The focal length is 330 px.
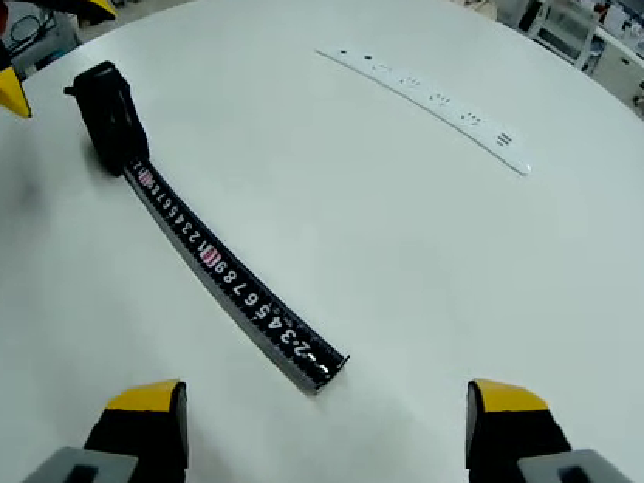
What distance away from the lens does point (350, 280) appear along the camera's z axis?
189 mm

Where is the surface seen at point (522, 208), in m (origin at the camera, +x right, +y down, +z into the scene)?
(0.157, -0.025, 0.222)

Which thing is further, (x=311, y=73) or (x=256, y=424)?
(x=311, y=73)

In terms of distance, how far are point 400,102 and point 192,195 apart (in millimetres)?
203

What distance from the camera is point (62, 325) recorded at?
162 mm

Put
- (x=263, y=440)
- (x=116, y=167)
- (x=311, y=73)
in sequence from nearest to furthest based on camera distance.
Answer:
(x=263, y=440), (x=116, y=167), (x=311, y=73)

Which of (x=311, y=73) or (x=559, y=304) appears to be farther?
(x=311, y=73)

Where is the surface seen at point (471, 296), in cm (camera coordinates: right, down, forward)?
(9.1, 3.4, 18.5)

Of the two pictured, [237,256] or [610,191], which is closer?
[237,256]

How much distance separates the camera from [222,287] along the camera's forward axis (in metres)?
0.173

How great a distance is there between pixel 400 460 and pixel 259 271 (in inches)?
5.20

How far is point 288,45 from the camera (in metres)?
0.346

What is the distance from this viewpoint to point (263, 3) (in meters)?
0.446

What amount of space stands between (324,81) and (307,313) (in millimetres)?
234

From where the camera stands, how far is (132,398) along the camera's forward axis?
0.079m

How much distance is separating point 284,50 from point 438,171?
240 mm

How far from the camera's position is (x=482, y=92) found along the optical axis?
1.015ft

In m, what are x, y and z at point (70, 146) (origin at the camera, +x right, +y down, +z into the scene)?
(-0.259, -0.095, 0.253)

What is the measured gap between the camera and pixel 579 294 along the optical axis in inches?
7.22

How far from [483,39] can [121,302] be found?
579mm

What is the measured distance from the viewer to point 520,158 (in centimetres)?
25.4

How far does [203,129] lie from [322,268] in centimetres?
16.5

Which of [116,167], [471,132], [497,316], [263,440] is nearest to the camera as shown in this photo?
[263,440]
